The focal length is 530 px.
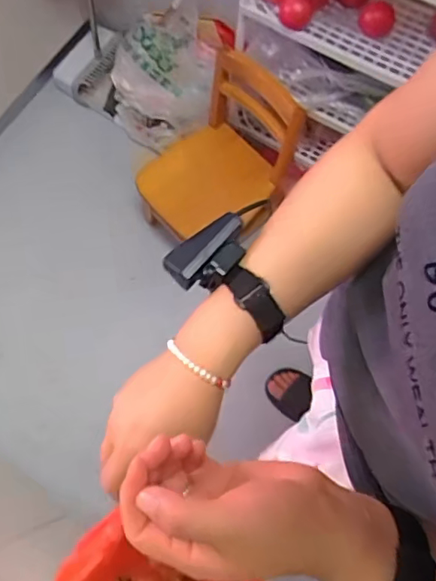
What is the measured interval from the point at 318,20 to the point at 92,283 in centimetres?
134.5

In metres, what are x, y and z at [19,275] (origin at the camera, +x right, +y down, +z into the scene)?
(-0.735, -0.060, 1.945)

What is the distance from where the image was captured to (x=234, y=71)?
119.8 centimetres

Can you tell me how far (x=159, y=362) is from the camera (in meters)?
0.43

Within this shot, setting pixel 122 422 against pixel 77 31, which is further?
pixel 77 31

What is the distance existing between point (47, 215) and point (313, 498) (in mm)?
1788

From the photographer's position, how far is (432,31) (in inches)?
41.36

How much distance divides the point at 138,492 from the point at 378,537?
14.1 cm

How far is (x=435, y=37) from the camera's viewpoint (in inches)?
41.43

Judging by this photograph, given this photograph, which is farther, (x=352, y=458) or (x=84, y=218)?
(x=84, y=218)

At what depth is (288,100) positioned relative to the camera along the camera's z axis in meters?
1.18

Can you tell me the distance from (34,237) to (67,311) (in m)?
0.32

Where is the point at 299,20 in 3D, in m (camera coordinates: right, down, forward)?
(0.165, -0.548, 1.044)

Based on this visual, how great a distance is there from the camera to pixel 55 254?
78.70 inches

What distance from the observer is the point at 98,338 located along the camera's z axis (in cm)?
212.4

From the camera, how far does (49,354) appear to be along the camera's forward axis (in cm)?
204.6

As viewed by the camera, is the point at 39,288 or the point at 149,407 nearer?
the point at 149,407

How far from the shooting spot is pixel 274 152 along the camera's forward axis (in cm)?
150.4

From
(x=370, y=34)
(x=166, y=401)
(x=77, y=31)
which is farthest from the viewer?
(x=77, y=31)

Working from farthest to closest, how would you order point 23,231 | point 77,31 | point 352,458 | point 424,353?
point 23,231, point 77,31, point 352,458, point 424,353

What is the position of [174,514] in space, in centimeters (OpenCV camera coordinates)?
(-2.4, 12.1, 29.9)

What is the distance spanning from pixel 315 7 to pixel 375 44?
0.14 meters

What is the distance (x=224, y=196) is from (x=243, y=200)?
5.2 cm
